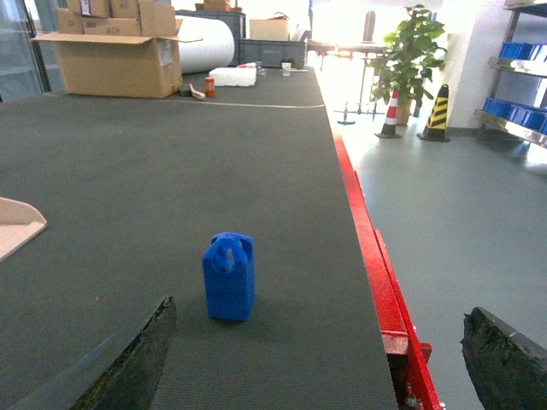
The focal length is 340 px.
which is nearer, the point at column 278, row 113 or the point at column 264, row 335
Use a full sentence.
Comparing the point at column 278, row 113 with the point at column 264, row 335, the nearer to the camera is the point at column 264, row 335.

which is nearer, the point at column 503, row 364 or the point at column 322, row 140
Use a full sentence.
Comparing the point at column 503, row 364 with the point at column 322, row 140, the nearer to the camera is the point at column 503, row 364.

which is nearer, the point at column 154, row 185 or the point at column 338, row 371
Use a full sentence.
Comparing the point at column 154, row 185 with the point at column 338, row 371, the nearer to the camera is the point at column 338, row 371.

Compute the depth of the point at column 44, row 339 in camera coordinates. Use a full sentence.
Relative to the camera, the point at column 44, row 339 sits at a depth of 0.339 m.

What is the distance between the point at column 503, row 364 and the point at column 154, row 185, measured point to point? Use a full sentence.
The actual distance between the point at column 503, row 364 and the point at column 154, row 185 is close to 0.686 m.

The point at column 264, row 335 is how far from the point at column 338, row 371? Use a full sentence.
Between the point at column 338, row 371 and the point at column 264, row 335, the distance is 0.081 m.

